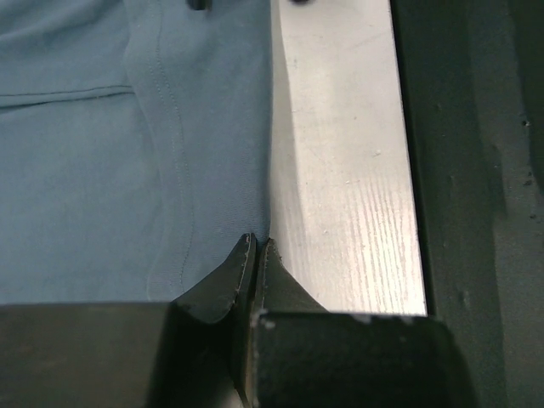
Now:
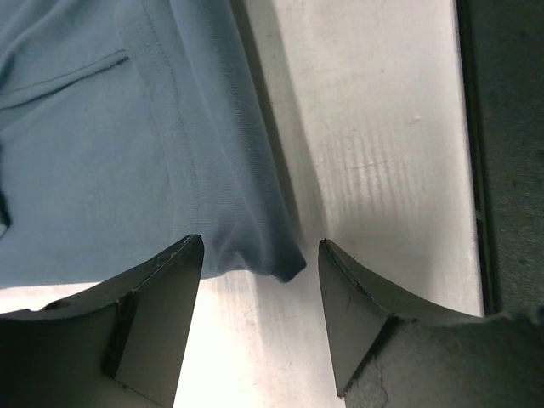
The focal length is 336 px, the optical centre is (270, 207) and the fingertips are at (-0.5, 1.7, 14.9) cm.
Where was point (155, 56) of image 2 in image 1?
[163, 96]
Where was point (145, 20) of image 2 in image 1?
[157, 65]
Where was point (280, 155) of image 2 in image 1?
[275, 174]
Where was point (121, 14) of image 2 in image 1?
[132, 56]
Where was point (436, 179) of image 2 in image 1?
[392, 193]
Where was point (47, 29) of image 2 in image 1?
[14, 44]
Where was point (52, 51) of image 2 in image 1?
[16, 67]
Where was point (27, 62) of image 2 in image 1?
out of view
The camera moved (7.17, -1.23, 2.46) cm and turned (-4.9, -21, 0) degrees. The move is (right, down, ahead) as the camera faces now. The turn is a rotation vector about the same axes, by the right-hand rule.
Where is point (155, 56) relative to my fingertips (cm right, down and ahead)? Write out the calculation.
In image 1: (163, 96)
Lens distortion: small
Without the rotation = (163, 96) rotated by (4.9, 21, 0) degrees = (288, 69)
Parallax in x = 288 - 155 = 133 px
Pixels from centre = 288 - 270 = 18 px
Depth = (focal length × move right - pixels from centre × move ahead) / parallax = (336 × 7.17 - 18 × 2.46) / 133 = (2409.12 - 44.28) / 133 = 2364.84 / 133 = 17.8 cm
Right of the camera = (x - centre x) × depth / focal length = (155 - 270) × 17.8 / 336 = -6.1 cm
Down from the camera = (y - centre y) × depth / focal length = (56 - 207) × 17.8 / 336 = -8.0 cm
From the fingertips = (right, down, depth) - fingertips = (-6.1, -8.0, 17.8) - (-0.5, 1.7, 14.9) = (-5.6, -9.7, 2.9) cm
Would the fingertips close on that exact spot? no
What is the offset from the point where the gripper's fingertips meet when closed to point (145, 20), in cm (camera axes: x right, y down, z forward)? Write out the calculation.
In image 1: (157, 65)
Lens distortion: small
Without the rotation = (157, 65) rotated by (4.9, 21, 0) degrees = (282, 38)
Parallax in x = 282 - 145 = 137 px
Pixels from centre = 282 - 270 = 12 px
Depth = (focal length × move right - pixels from centre × move ahead) / parallax = (336 × 7.17 - 12 × 2.46) / 137 = (2409.12 - 29.52) / 137 = 2379.6 / 137 = 17.4 cm
Right of the camera = (x - centre x) × depth / focal length = (145 - 270) × 17.4 / 336 = -6.5 cm
Down from the camera = (y - centre y) × depth / focal length = (20 - 207) × 17.4 / 336 = -9.7 cm
From the fingertips = (right, down, depth) - fingertips = (-6.5, -9.7, 17.4) - (-0.5, 1.7, 14.9) = (-6.0, -11.4, 2.5) cm
Would the fingertips close on that exact spot? no
